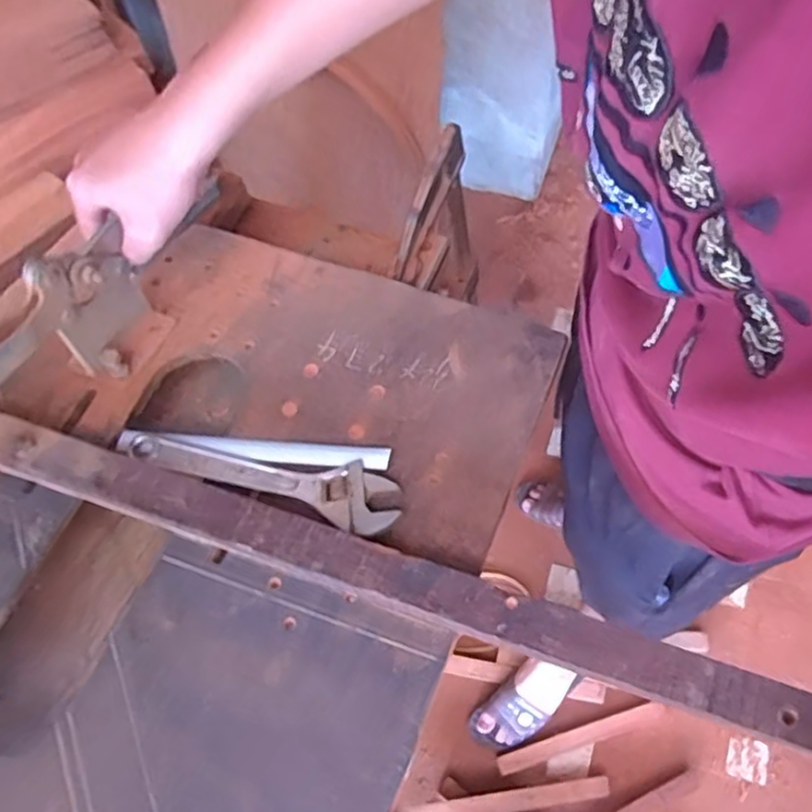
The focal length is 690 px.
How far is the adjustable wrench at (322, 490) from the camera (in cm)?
47.6
